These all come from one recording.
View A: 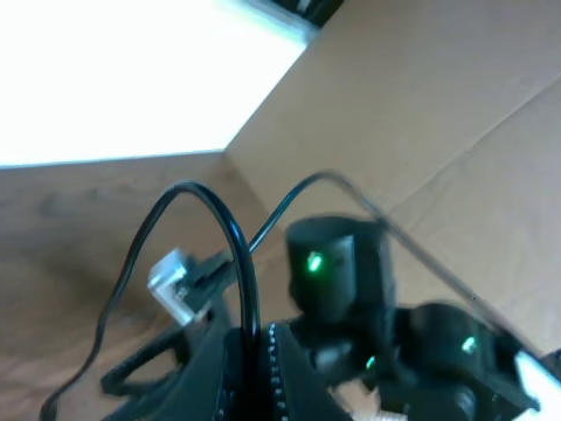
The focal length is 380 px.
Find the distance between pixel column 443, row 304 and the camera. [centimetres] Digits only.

29.6

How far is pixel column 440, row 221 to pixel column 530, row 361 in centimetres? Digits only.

57.6

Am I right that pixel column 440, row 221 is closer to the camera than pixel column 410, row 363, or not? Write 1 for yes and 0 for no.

0

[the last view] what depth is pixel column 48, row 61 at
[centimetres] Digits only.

47.5

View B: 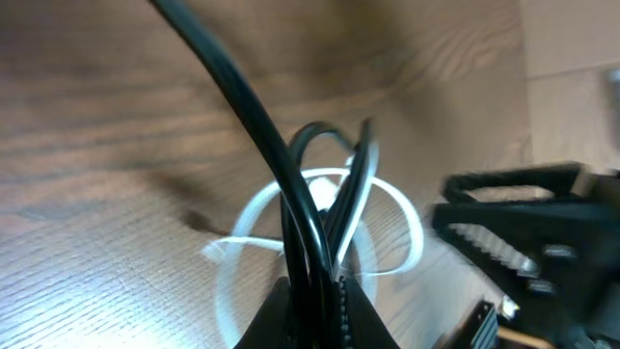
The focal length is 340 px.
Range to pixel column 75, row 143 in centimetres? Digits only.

18.6

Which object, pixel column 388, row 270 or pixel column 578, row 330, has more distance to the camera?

pixel column 388, row 270

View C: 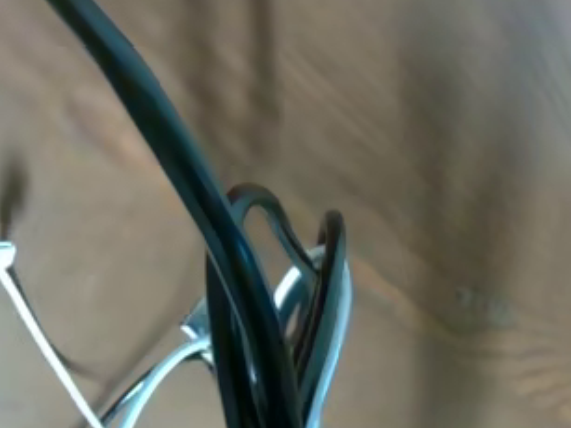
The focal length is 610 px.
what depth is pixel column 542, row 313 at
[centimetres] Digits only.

53.2

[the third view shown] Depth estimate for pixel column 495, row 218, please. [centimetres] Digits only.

44.7

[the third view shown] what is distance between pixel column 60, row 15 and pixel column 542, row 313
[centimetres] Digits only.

46.7

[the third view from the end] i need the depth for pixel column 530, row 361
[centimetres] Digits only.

28.5

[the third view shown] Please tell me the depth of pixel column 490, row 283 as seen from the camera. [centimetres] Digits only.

46.6

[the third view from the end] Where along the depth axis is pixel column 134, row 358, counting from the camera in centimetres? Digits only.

28.7

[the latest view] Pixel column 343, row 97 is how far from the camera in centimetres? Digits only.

33.1

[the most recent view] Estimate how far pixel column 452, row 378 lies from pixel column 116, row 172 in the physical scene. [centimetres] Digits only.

32.9

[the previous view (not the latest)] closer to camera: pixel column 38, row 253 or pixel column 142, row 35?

pixel column 38, row 253

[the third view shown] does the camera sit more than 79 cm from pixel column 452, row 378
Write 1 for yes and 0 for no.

0

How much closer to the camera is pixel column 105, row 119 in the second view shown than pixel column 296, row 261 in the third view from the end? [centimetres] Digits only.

6.1

